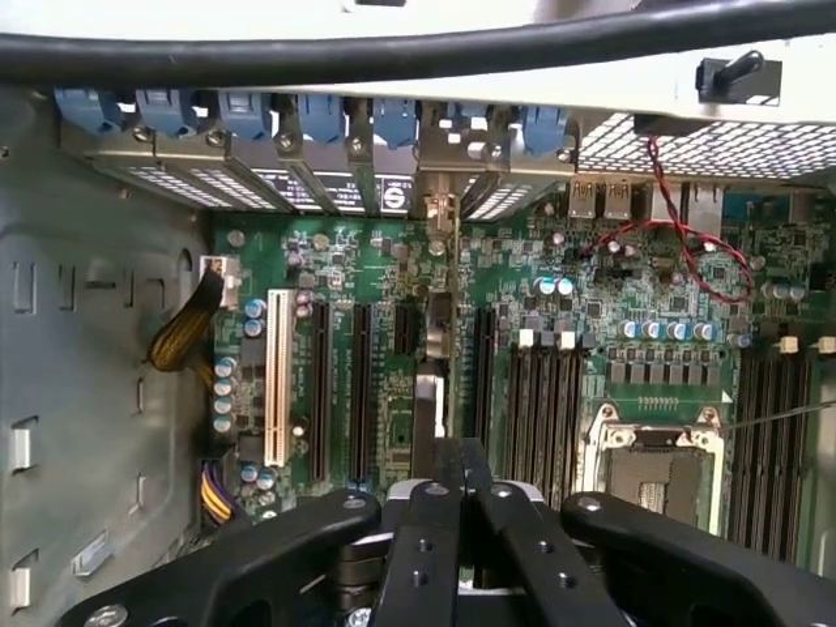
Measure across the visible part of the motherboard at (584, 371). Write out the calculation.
Physical size ≈ 31.4 cm
Opposite edges: (215, 366), (817, 375)
Size in the image = √((817 − 215)² + (375 − 366)²) = 602 px
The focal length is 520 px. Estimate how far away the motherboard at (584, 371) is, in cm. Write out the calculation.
Depth = focal length × physical size / size in the image = 520 × 31.4 / 602 = 27.1 cm
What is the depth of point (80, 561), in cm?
16.6
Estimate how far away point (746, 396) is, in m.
0.271
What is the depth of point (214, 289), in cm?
20.5
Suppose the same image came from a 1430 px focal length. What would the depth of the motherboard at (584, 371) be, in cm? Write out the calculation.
Depth = focal length × physical size / size in the image = 1430 × 31.4 / 602 = 74.6 cm
